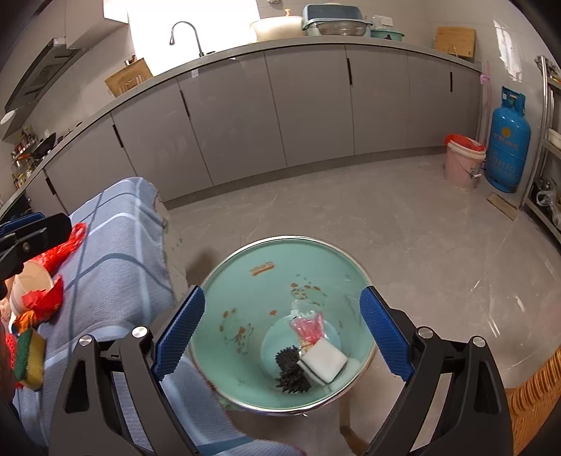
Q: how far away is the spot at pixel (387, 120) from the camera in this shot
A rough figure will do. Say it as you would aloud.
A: One hundred three centimetres.
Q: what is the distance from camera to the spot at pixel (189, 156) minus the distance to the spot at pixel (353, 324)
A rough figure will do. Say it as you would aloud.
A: Seventy-four centimetres.
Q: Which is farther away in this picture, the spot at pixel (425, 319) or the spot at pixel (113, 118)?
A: The spot at pixel (113, 118).
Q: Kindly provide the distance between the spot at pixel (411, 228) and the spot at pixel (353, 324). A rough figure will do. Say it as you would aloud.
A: Sixty-eight centimetres.
